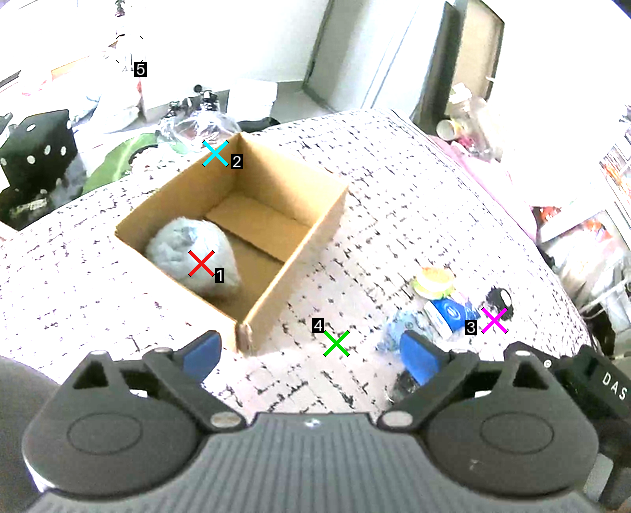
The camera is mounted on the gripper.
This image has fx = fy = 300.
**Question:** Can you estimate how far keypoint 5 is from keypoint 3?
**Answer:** The real-world distance between keypoint 3 and keypoint 5 is approximately 163.4 cm.

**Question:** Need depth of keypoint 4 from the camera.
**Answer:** Looking through the camera, keypoint 4 is about 30.3 cm away.

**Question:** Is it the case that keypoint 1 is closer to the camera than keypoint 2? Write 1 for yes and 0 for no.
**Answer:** 1

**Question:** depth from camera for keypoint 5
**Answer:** The photo places keypoint 5 at a depth of 88.5 cm.

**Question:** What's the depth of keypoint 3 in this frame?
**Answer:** The photo places keypoint 3 at a depth of 36.6 cm.

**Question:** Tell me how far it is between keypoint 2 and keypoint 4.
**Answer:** The vector from keypoint 2 to keypoint 4 has a length of 24.7 cm.

